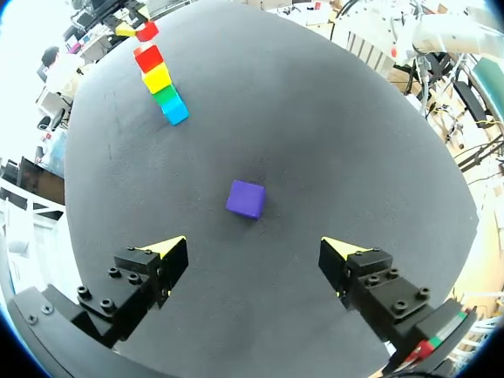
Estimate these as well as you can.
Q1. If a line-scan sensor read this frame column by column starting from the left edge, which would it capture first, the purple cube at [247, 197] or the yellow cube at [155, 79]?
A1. The yellow cube.

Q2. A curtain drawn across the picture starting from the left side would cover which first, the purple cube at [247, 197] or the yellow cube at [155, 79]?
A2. The yellow cube.

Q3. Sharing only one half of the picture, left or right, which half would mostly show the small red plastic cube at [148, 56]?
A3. Left.

